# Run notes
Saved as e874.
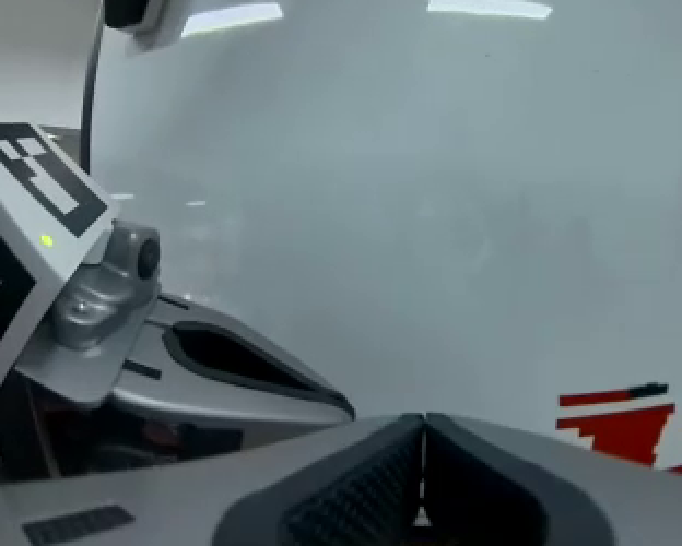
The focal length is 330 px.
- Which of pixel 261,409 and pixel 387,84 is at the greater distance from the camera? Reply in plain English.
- I'd go with pixel 387,84.
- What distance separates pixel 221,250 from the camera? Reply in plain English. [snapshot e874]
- The camera is 29.7 centimetres from pixel 221,250.
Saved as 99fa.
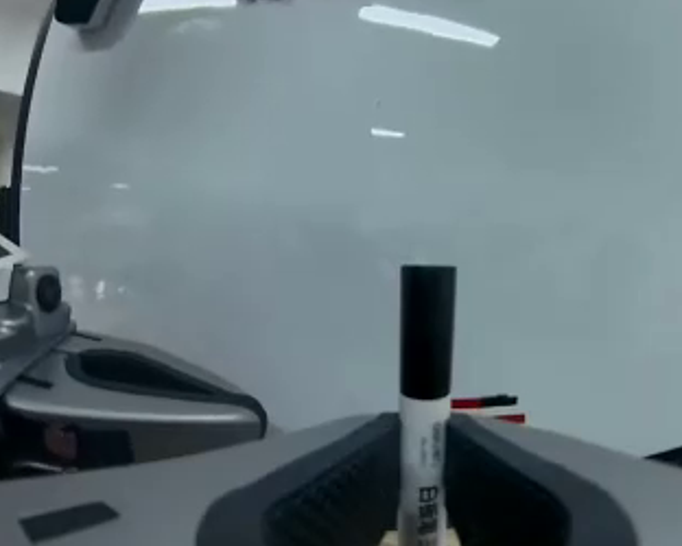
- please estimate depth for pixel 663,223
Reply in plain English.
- That's 22.6 centimetres.
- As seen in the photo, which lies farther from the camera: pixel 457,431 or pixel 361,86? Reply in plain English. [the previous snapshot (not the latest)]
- The farther one is pixel 361,86.
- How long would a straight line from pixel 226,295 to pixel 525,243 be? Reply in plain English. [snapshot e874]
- Approximately 25.5 centimetres.
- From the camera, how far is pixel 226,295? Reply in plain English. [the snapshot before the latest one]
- The camera is 30.3 centimetres from pixel 226,295.
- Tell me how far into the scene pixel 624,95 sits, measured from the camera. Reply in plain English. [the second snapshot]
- 21.9 centimetres from the camera.
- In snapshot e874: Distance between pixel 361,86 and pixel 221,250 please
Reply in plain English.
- Roughly 18.3 centimetres in a straight line.
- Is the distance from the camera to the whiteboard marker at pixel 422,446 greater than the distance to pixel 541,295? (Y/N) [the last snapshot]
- N.
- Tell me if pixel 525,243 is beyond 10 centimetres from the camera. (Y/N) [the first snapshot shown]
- Y.
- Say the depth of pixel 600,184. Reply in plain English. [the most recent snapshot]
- The camera is 23.5 centimetres from pixel 600,184.
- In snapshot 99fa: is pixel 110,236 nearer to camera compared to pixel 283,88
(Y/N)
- N.
